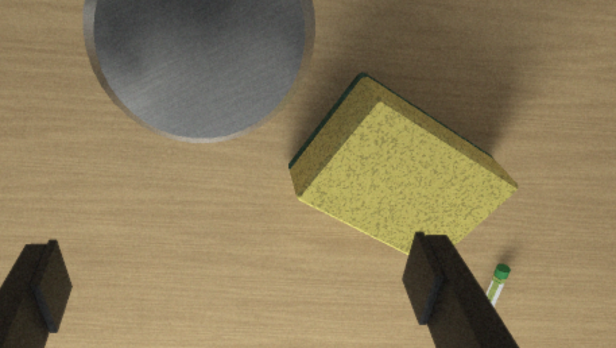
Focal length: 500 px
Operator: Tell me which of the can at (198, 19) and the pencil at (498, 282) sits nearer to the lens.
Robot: Should be the can.
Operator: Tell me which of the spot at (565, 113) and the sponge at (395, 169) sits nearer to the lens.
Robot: Should be the sponge at (395, 169).
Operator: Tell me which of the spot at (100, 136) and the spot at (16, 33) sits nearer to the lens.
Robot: Should be the spot at (16, 33).
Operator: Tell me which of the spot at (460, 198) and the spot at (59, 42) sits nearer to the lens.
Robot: Should be the spot at (59, 42).
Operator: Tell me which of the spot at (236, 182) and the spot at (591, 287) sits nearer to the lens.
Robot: Should be the spot at (236, 182).
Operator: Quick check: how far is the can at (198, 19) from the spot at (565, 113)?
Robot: Somewhere around 26.0 centimeters.
